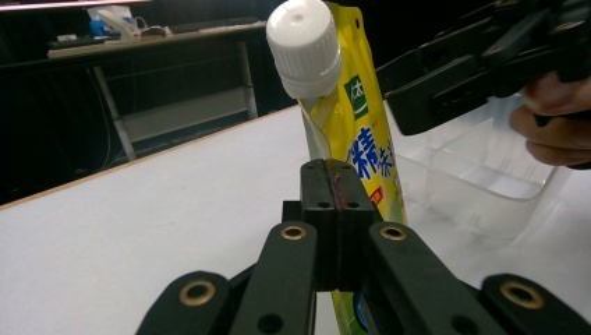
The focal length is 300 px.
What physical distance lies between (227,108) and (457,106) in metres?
1.74

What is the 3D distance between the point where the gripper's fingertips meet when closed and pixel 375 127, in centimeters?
4.3

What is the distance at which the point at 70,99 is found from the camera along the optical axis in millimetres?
1476

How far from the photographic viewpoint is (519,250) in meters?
0.26

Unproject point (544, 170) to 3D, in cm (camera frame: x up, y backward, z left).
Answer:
(-0.3, -32.2, -26.6)

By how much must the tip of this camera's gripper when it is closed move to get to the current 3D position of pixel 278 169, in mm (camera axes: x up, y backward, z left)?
(5, -300, 34)

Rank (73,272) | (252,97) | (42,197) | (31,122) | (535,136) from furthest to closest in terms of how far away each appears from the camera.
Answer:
(252,97), (31,122), (42,197), (73,272), (535,136)

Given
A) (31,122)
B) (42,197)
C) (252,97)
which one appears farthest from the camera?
(252,97)

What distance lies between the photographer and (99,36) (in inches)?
46.97

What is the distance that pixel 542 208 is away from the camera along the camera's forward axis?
266 millimetres

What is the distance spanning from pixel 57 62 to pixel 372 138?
3.426 ft

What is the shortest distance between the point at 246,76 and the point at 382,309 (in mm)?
1777

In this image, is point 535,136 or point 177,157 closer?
point 535,136

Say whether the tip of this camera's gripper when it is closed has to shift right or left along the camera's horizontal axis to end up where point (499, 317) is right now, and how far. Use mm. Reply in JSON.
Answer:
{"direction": "right", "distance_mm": 25}

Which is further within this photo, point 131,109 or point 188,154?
point 131,109

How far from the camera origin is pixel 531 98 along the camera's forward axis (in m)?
0.16

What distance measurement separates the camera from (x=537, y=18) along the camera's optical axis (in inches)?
5.34

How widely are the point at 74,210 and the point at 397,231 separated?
42.2cm

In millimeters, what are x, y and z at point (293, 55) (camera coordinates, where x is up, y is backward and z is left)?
(34, -91, 1)

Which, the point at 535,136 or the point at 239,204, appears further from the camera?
the point at 239,204

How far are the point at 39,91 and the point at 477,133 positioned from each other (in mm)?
1740

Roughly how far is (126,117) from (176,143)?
0.28 m

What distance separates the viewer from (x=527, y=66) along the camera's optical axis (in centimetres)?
12.5

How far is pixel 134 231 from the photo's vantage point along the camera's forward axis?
12.88 inches

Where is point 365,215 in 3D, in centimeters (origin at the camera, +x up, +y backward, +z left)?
(-1.2, -7.9, -1.8)

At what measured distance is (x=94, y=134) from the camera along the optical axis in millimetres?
1587

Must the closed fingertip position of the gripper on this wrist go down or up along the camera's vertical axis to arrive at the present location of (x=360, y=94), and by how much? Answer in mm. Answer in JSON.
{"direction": "up", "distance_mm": 38}
